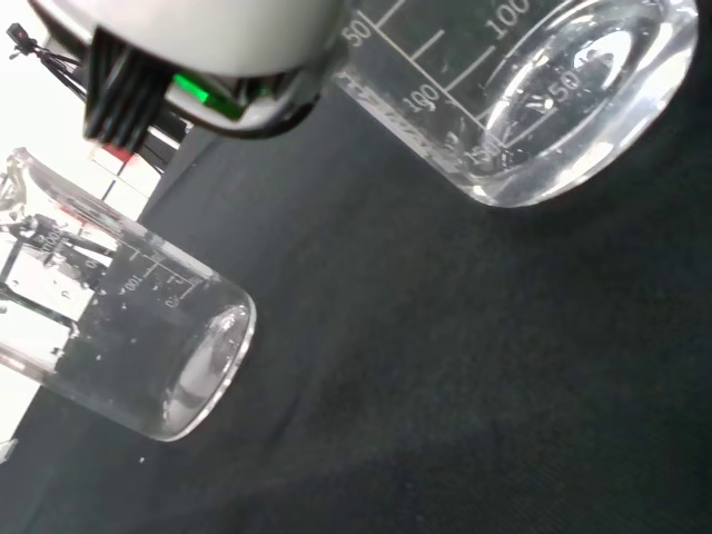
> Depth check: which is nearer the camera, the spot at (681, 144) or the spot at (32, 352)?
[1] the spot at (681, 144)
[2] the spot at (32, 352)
1
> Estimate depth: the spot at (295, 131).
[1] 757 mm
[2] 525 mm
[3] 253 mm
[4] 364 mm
4
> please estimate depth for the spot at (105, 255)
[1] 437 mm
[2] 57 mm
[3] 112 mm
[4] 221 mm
4
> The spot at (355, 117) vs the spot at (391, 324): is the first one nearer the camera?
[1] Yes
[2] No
2
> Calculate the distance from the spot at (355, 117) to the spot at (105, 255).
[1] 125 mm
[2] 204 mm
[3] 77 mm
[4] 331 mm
1
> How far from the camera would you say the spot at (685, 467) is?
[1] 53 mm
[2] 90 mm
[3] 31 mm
2
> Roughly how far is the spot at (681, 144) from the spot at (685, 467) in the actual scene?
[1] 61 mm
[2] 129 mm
1
